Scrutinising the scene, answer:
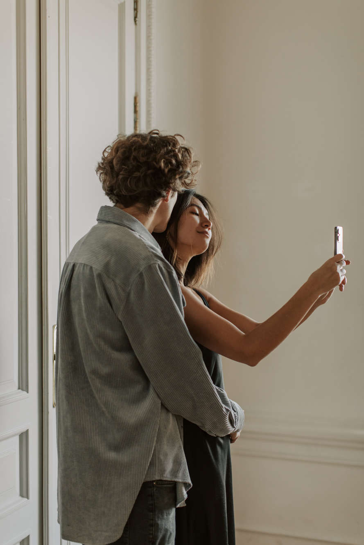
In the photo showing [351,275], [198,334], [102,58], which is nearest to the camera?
[198,334]

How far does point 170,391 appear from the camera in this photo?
82 centimetres

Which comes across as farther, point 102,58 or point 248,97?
point 248,97

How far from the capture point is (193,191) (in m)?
1.27

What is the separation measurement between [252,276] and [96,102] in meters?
1.07

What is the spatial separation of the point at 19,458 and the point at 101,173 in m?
0.78

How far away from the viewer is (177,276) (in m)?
1.21

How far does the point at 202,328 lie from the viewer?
1.03 metres

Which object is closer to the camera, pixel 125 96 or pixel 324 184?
pixel 125 96

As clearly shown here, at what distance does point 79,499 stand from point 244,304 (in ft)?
4.48

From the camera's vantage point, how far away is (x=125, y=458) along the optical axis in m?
0.81

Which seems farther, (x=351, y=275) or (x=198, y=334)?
(x=351, y=275)

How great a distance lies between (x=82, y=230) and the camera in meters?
1.37

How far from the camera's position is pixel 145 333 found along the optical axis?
0.79m

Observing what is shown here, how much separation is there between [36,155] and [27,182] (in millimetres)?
92

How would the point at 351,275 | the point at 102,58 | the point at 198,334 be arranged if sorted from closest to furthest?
the point at 198,334, the point at 102,58, the point at 351,275

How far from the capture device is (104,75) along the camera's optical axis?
1486 millimetres

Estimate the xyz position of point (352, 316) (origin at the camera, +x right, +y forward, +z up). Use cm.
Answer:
(76, 190, -20)

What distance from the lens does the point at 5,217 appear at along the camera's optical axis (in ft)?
3.51

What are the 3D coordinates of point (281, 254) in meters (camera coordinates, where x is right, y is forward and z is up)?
(0.47, 2.01, 0.09)

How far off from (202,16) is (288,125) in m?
0.71

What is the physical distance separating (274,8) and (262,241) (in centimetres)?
109

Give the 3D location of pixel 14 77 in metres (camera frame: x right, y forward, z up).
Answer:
(-0.43, 1.10, 0.50)
